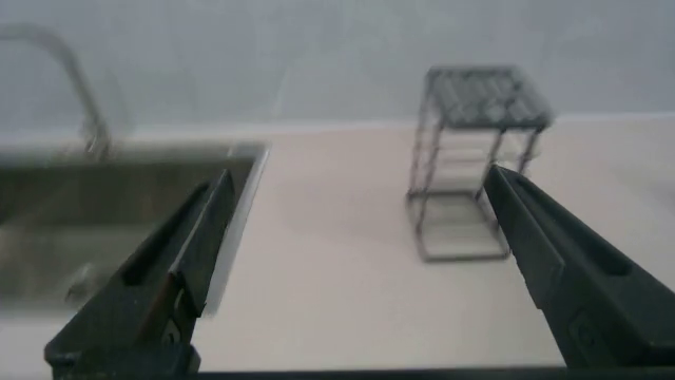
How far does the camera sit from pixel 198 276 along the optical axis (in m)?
0.094

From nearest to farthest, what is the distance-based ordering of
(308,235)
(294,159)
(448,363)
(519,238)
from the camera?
(519,238) → (448,363) → (308,235) → (294,159)

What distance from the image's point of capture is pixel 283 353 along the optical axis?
0.331m

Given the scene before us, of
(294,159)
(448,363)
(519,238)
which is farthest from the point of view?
(294,159)

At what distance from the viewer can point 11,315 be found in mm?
376

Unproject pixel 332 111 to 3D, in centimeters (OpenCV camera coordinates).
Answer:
(-0.7, -19.3, 77.8)

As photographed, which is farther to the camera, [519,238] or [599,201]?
[599,201]

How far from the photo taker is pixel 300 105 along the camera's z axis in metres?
0.765

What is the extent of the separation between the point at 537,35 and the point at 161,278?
33.21 inches

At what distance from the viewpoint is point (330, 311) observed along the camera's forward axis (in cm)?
36.9

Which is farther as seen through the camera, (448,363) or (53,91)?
(53,91)

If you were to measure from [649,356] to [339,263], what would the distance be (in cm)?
37.3

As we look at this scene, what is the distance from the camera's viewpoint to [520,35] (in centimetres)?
69.4

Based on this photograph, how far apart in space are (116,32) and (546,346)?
2.808ft

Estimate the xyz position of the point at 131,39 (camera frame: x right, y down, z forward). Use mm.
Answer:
(-405, -311, 669)

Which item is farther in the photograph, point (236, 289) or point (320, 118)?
point (320, 118)

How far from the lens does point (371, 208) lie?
52.4 centimetres

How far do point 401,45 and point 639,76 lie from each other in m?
0.557

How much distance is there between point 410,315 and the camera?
0.365 metres

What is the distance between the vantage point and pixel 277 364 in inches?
12.71

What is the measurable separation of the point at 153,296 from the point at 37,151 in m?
0.898

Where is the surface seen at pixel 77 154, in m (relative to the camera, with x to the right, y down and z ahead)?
(-0.530, -0.086, 0.694)

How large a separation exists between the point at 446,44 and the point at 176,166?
0.601 meters
